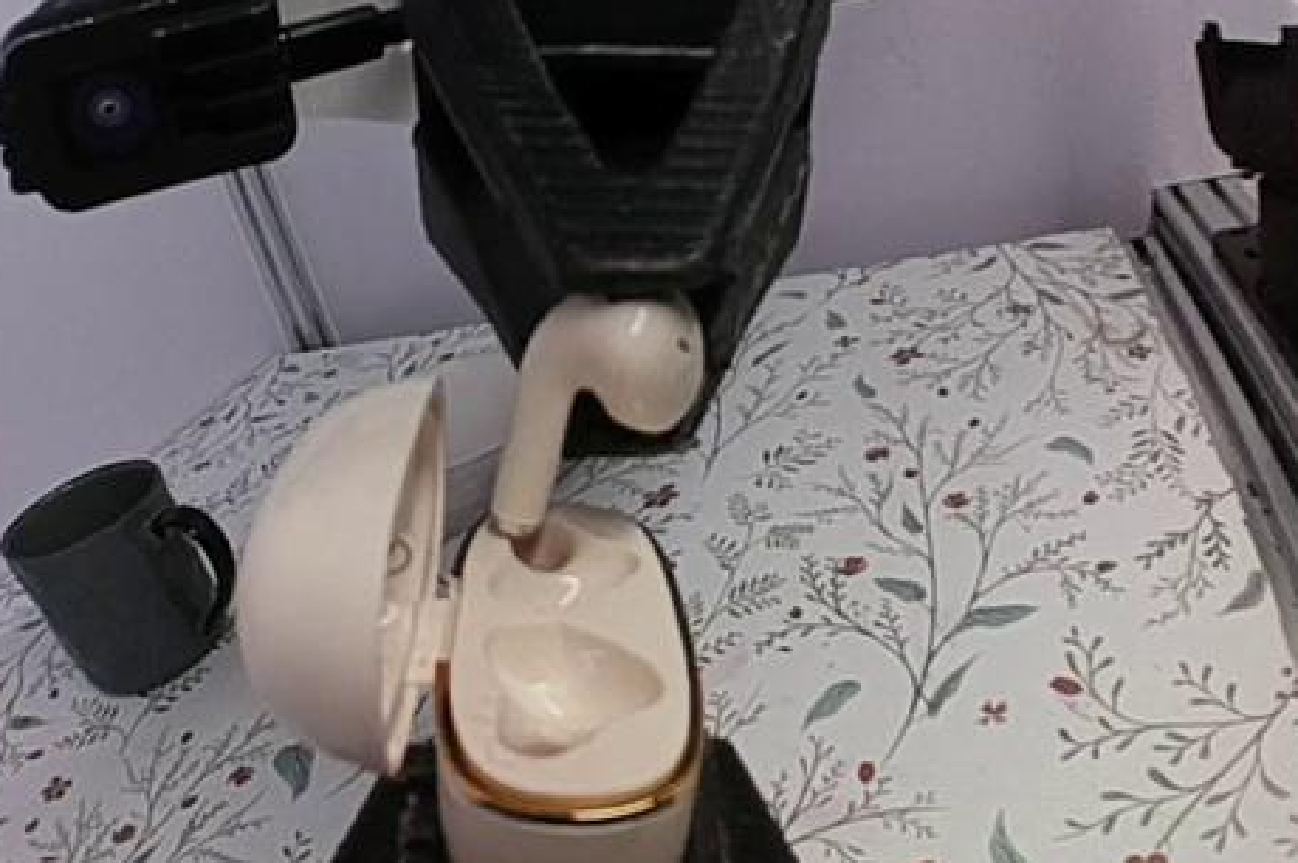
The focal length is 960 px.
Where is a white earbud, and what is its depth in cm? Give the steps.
Pixel: (633, 356)
Opposite edges: (502, 456), (690, 307)
Apparent size = √((690 − 502)² + (456 − 307)²) = 240 px
Physical size ≈ 2.5 cm
Distance from the camera = focal length × physical size ÷ apparent size = 960 × 2.5 ÷ 240 = 10.0 cm
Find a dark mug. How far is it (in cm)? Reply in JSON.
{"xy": [125, 568], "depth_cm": 39.0}
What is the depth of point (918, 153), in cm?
64.9
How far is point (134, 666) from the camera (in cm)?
40.1
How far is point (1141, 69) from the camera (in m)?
0.567
